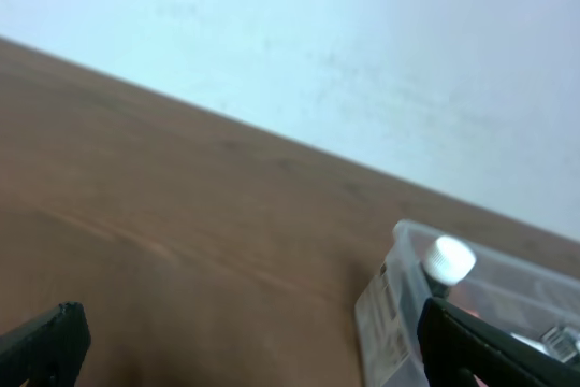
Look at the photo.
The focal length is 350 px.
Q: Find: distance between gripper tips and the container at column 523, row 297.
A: 356 millimetres
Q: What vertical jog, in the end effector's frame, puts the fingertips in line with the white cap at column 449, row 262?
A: down: 77 millimetres
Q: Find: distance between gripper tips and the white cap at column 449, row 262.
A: 206 millimetres
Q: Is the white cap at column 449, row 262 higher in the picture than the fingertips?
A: yes
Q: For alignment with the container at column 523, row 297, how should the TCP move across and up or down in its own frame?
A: right: 263 millimetres, down: 159 millimetres
